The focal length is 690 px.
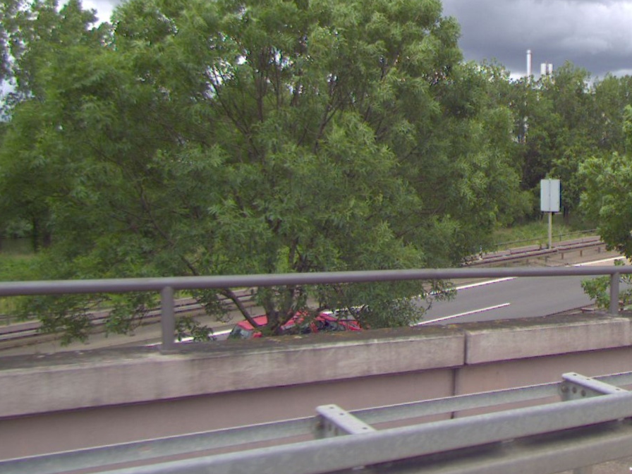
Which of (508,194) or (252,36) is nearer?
(252,36)

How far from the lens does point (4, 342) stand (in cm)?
2298

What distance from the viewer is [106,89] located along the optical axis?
371 inches

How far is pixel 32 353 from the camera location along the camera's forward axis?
2178 centimetres

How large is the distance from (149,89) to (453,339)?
33.5 ft

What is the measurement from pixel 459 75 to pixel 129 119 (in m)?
4.54

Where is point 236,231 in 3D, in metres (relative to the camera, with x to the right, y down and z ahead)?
(-0.85, -0.06, 8.12)

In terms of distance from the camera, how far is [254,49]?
10566 millimetres

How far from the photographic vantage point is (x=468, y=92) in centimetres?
980

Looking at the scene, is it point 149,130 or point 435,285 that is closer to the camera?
point 435,285

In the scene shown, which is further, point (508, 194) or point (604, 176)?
point (604, 176)

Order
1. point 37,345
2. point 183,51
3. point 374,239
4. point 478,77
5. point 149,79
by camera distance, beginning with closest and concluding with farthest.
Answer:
1. point 374,239
2. point 183,51
3. point 478,77
4. point 149,79
5. point 37,345

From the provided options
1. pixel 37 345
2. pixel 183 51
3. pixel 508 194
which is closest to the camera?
pixel 183 51

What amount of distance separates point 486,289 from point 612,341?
2156 cm

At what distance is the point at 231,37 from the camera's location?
9394 millimetres

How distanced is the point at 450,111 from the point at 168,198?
464 cm

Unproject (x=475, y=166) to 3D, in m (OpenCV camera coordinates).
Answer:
(2.35, -0.99, 9.97)

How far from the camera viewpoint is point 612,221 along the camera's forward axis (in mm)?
13499

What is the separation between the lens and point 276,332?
460 inches

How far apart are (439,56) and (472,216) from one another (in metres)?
2.95

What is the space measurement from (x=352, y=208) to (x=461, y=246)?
12.7 feet

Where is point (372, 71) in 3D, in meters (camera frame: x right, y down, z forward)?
(0.78, -2.16, 9.36)

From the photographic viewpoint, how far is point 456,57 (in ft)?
34.2
